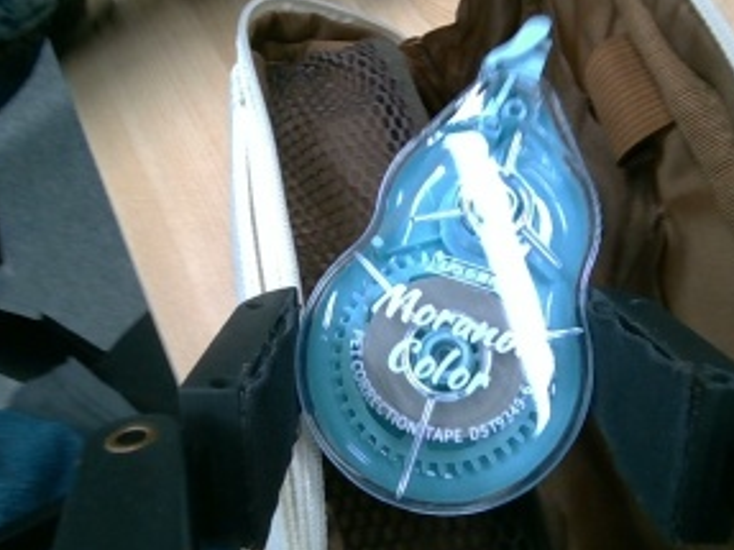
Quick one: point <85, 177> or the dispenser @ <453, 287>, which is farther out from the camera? point <85, 177>
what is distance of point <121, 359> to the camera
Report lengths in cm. 35
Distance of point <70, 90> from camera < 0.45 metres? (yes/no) Yes
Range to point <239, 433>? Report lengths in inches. 3
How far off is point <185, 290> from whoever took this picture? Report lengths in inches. 10
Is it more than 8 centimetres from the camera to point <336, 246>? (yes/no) Yes
